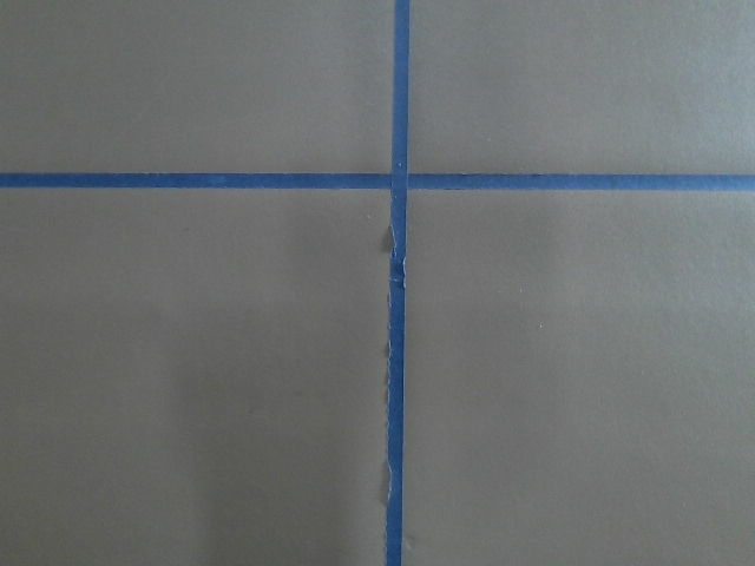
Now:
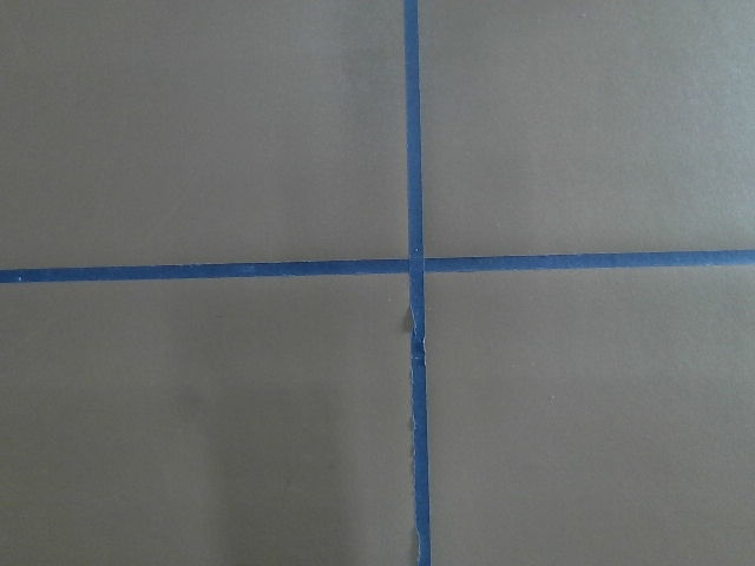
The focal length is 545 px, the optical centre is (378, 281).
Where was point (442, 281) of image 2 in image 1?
[427, 198]
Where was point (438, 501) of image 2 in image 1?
[412, 433]
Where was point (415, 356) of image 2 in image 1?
[394, 278]
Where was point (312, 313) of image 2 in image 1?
[284, 228]
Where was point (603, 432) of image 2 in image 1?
[594, 365]
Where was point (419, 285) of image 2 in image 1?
[401, 203]
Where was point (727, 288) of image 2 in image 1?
[735, 215]
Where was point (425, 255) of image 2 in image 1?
[409, 170]
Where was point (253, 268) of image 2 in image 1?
[223, 179]
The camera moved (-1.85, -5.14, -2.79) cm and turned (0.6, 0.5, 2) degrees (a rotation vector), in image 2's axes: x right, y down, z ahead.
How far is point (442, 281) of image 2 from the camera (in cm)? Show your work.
Match in image 1: (427, 198)
Lens distortion: small
Without the rotation = (427, 198) rotated by (-0.6, -0.5, -2) degrees = (419, 202)
Disparity in y = 202 - 281 = -79 px
Pixels from centre = 202 - 281 = -79 px
Depth = (focal length * move down - pixels from centre * move ahead) / disparity = (545 * (-5.14) - (-79) * (-2.79)) / (-79) = (-2801.3 - 220.41) / (-79) = -3021.71 / (-79) = 38.2 cm
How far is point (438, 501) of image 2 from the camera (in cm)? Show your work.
Match in image 1: (412, 433)
Lens distortion: small
Without the rotation = (412, 433) rotated by (-0.6, -0.5, -2) degrees = (413, 438)
Disparity in y = 438 - 501 = -63 px
Pixels from centre = 438 - 281 = 157 px
Depth = (focal length * move down - pixels from centre * move ahead) / disparity = (545 * (-5.14) - 157 * (-2.79)) / (-63) = (-2801.3 - (-438.03)) / (-63) = -2363.27 / (-63) = 37.5 cm
